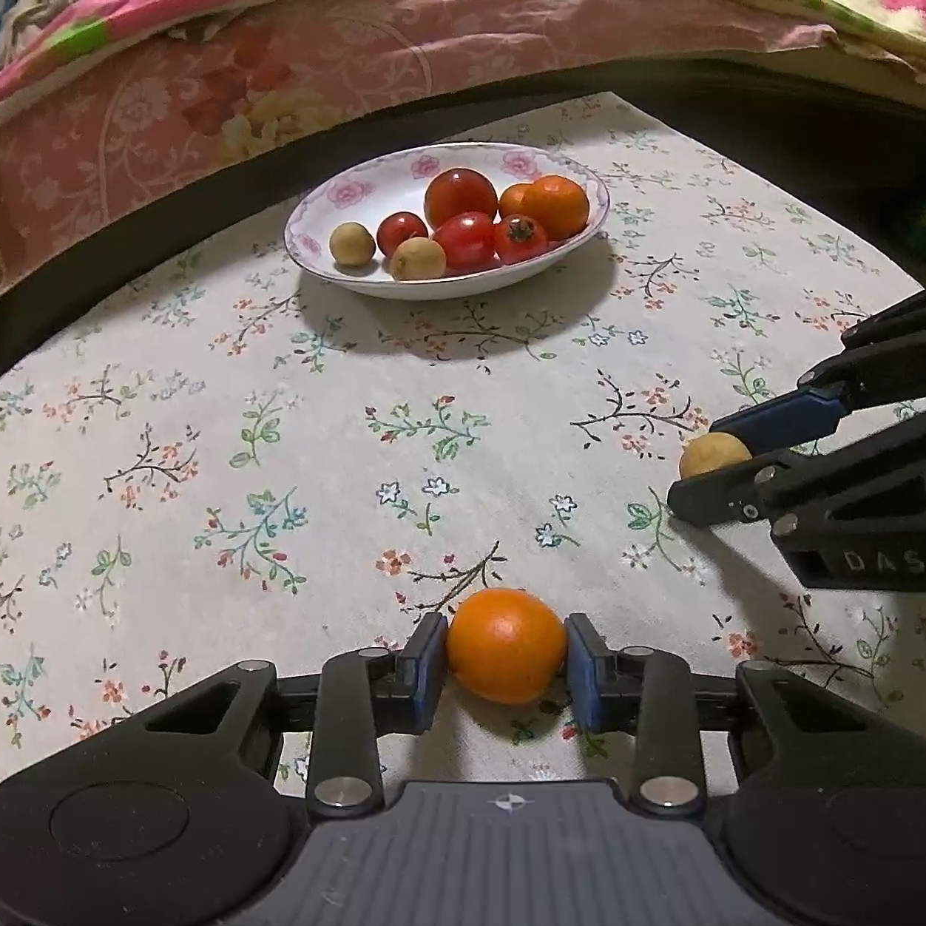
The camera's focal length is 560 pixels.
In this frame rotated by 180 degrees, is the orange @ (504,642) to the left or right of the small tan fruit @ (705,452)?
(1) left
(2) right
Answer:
2
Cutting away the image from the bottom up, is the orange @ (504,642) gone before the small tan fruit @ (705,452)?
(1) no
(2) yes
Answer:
2
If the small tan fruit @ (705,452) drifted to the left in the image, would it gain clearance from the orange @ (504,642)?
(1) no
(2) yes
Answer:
1
